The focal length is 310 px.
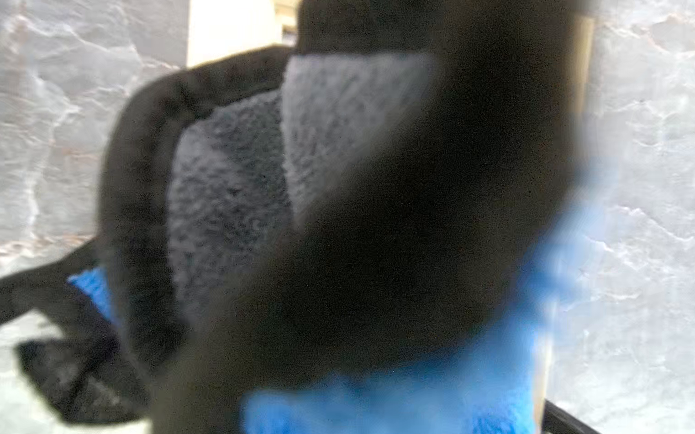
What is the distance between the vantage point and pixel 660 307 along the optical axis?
0.633 feet

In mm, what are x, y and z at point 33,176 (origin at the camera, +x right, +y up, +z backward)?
(-94, 11, -82)

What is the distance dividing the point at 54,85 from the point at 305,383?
107 millimetres

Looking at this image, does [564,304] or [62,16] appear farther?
[564,304]

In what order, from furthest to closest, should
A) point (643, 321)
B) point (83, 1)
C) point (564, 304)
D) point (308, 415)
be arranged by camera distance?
point (643, 321) > point (564, 304) > point (83, 1) > point (308, 415)

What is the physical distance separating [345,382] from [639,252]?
0.193 meters

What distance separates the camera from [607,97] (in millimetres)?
165

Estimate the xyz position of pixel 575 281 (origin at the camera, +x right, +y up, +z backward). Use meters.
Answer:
(0.112, -0.031, -0.167)

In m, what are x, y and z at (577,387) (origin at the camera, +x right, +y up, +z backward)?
(0.119, -0.084, -0.175)

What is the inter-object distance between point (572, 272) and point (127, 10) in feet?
0.698

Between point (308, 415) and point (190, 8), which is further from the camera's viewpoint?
point (190, 8)

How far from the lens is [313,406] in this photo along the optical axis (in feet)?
0.213

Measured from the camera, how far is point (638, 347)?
0.189 metres

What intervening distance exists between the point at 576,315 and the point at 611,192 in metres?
0.061

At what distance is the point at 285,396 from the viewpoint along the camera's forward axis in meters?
0.065

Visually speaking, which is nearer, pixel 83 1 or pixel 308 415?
pixel 308 415

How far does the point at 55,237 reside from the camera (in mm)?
85

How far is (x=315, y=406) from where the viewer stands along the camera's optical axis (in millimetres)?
65

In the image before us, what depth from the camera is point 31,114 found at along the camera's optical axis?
0.265 ft

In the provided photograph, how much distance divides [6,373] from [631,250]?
274mm

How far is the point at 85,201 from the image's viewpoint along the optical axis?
8.7cm

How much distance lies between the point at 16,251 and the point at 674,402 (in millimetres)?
333

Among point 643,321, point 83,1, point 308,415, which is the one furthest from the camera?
point 643,321
